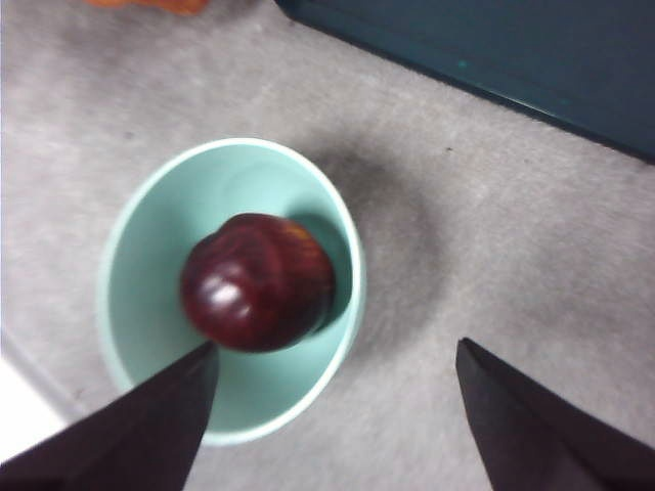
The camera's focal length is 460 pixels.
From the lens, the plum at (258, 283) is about 0.171 m away.
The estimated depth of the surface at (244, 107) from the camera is 0.262 m.
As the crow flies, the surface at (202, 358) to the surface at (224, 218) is 0.116 m.
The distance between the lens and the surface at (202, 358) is 0.111 m.
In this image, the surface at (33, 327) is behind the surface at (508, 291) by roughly 0.093 m.
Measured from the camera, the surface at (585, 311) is 0.188 m away.
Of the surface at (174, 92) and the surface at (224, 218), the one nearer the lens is the surface at (224, 218).
